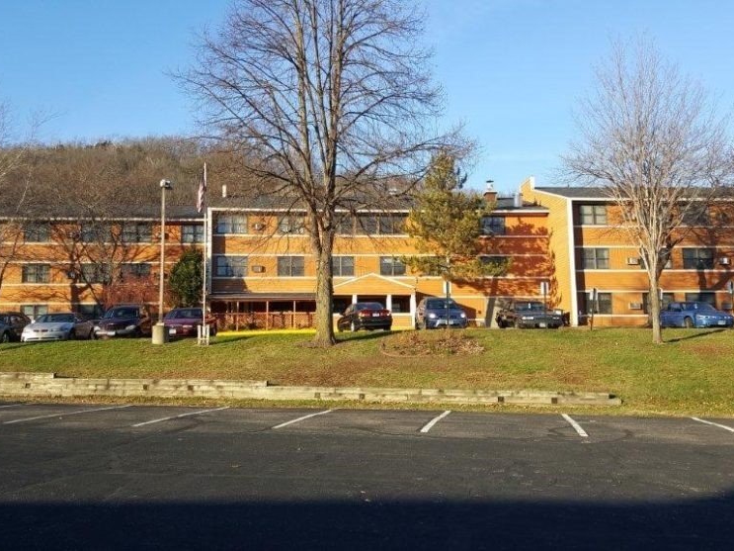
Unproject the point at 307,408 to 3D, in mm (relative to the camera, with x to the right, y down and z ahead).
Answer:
(-1407, 3146, 16656)

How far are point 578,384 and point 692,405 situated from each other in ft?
10.6

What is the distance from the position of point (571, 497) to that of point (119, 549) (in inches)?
171

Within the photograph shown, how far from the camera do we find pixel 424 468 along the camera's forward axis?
8578 millimetres

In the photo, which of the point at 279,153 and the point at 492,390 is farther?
the point at 279,153

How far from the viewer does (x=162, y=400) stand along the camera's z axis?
18.6 metres

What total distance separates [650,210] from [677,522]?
1991 centimetres

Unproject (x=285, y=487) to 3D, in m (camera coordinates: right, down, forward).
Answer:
(-0.87, 2.25, 7.46)

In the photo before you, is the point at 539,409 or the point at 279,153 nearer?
the point at 539,409

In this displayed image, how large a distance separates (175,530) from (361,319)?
2695 centimetres

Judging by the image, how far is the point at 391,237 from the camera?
4884 centimetres

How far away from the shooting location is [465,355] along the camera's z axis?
912 inches

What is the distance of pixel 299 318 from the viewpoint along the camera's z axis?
41.1m

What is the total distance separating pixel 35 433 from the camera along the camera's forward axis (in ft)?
37.6

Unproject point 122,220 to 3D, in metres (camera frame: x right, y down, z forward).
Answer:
(-17.19, -3.88, 49.19)

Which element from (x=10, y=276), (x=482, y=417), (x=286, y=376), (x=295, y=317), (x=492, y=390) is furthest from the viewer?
(x=10, y=276)

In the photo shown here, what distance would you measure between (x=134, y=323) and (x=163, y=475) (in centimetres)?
2439

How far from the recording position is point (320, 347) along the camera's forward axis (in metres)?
24.4

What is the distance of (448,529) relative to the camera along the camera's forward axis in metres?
5.93

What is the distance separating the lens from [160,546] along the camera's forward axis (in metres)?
5.43

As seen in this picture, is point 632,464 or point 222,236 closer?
point 632,464

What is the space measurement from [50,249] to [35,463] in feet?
146

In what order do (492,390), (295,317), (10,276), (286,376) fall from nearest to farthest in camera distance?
1. (492,390)
2. (286,376)
3. (295,317)
4. (10,276)
